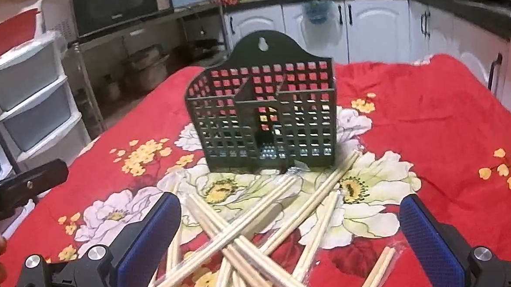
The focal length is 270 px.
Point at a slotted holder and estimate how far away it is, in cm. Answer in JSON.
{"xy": [245, 105], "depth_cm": 29.5}
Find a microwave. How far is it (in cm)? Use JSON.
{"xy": [88, 4], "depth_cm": 73.5}
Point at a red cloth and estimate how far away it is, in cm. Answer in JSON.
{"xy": [431, 114], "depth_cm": 38.1}
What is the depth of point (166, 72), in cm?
127.0
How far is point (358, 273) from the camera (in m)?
0.193
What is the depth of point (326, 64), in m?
0.333
